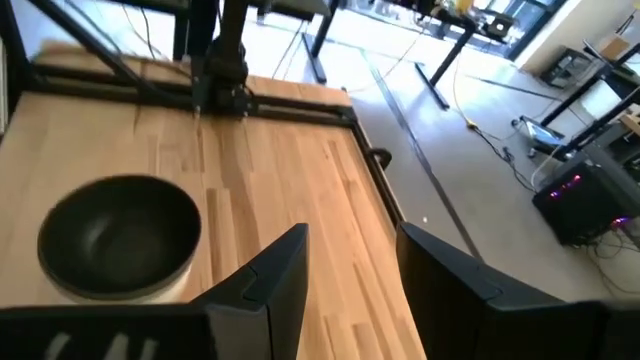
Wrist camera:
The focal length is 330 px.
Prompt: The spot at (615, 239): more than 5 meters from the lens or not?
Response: no

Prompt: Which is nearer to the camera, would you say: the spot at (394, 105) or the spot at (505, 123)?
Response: the spot at (394, 105)

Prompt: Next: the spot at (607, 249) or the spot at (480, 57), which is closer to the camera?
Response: the spot at (607, 249)

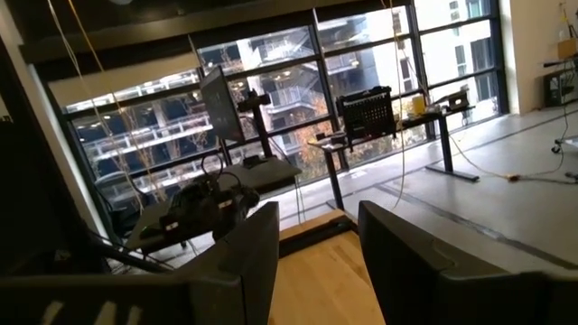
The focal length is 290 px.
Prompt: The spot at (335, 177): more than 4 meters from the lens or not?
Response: no

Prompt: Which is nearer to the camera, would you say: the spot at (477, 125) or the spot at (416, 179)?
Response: the spot at (416, 179)

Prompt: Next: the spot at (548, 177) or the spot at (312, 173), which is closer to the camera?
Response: the spot at (548, 177)

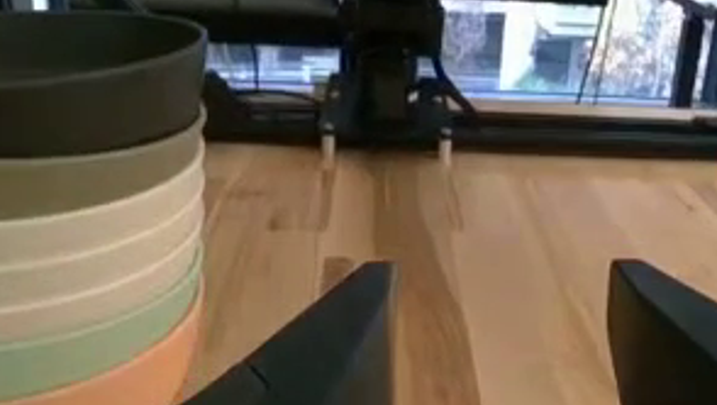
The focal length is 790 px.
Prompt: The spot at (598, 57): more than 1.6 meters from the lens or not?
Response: yes

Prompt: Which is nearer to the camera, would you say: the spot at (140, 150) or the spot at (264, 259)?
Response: the spot at (140, 150)

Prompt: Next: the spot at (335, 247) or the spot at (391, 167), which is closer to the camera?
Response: the spot at (335, 247)

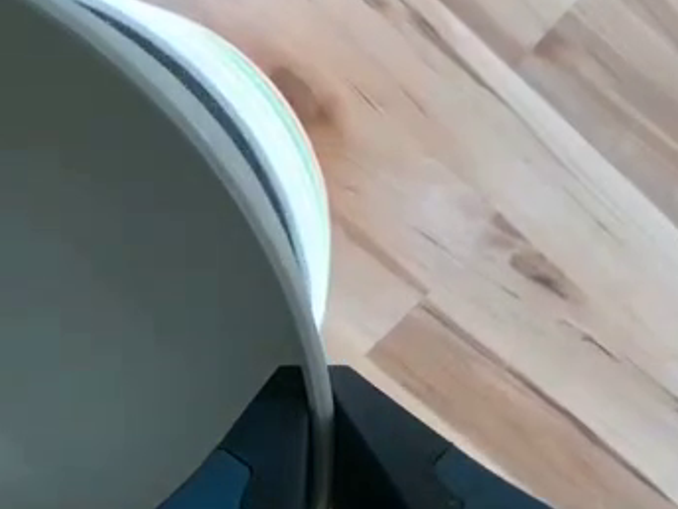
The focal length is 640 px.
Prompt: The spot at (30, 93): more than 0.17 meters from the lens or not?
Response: no

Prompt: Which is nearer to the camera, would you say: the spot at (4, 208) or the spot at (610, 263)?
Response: the spot at (4, 208)

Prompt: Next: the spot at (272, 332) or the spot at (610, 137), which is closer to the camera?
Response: the spot at (272, 332)

